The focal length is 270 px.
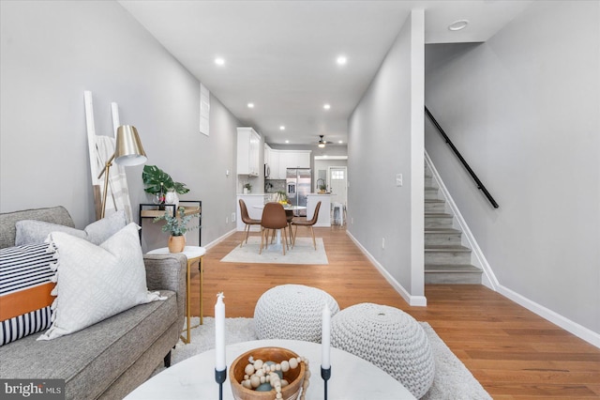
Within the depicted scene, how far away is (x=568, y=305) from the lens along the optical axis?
2.05 meters

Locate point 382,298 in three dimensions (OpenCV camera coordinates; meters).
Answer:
(0.82, 0.96, 2.65)

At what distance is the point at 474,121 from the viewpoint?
322cm

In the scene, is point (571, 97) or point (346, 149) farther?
point (346, 149)

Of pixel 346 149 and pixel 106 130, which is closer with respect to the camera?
pixel 106 130

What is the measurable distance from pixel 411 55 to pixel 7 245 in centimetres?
314

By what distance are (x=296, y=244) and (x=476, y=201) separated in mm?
3011

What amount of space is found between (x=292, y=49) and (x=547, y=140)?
274 cm

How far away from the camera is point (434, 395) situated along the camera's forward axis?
4.45ft

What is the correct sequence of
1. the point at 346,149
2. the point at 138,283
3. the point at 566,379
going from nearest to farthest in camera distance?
1. the point at 138,283
2. the point at 566,379
3. the point at 346,149

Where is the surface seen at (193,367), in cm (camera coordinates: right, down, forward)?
(-34, 54, 87)

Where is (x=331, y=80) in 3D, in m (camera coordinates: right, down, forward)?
(0.49, -1.87, 4.20)

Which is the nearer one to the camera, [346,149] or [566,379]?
[566,379]

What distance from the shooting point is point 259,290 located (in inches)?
109

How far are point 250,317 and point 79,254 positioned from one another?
54.4 inches

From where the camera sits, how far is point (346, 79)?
4.17 meters

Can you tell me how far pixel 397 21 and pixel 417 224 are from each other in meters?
2.05

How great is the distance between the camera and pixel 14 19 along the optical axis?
157 cm

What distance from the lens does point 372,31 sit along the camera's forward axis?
9.56 feet

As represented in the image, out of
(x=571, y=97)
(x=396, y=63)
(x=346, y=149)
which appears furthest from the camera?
(x=346, y=149)

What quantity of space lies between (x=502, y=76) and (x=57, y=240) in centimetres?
378

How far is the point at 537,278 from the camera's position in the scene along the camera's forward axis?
92.7 inches

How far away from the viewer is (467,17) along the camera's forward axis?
262 cm
